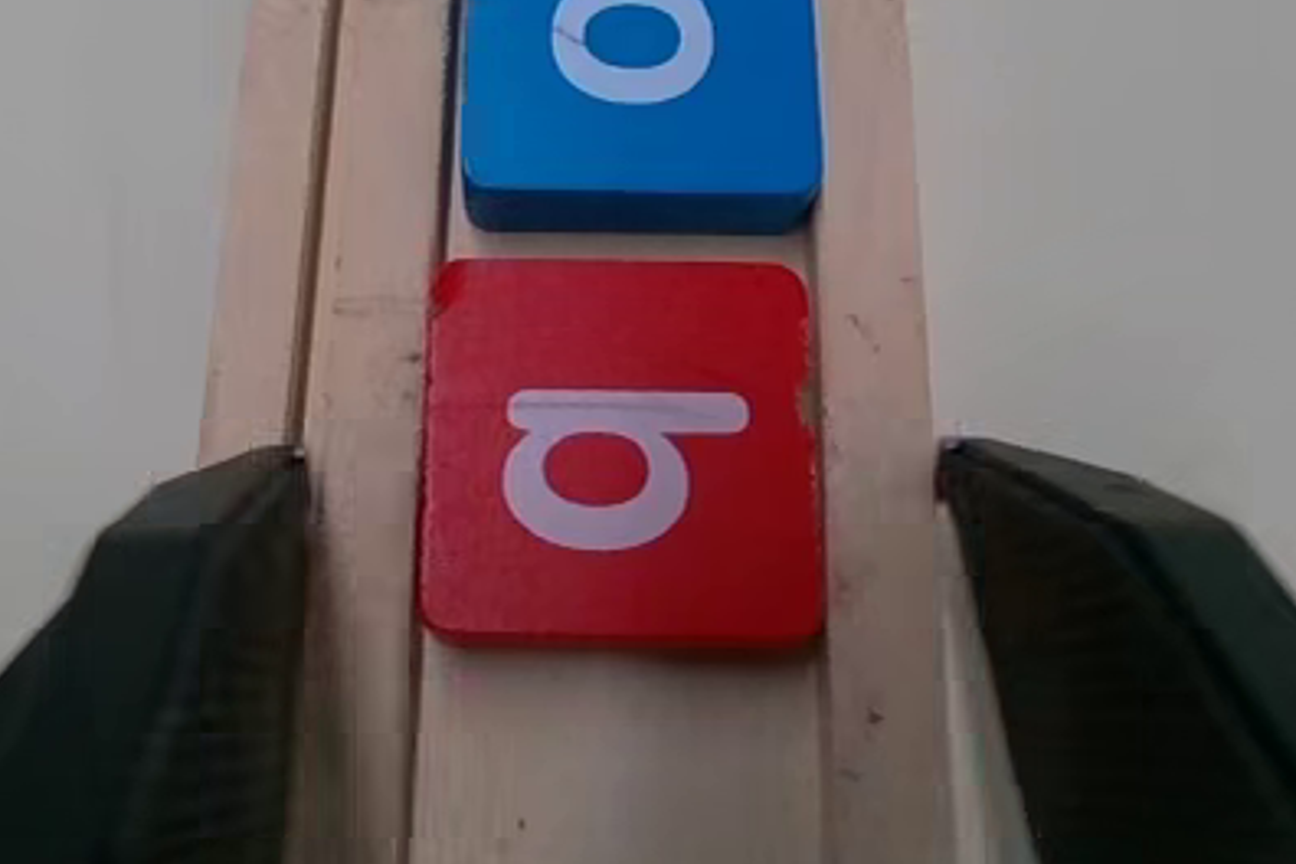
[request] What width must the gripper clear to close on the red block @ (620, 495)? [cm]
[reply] 2.9 centimetres
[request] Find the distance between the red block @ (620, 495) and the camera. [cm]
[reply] 9.6 centimetres
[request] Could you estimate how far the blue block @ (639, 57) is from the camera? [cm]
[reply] 10.6 centimetres
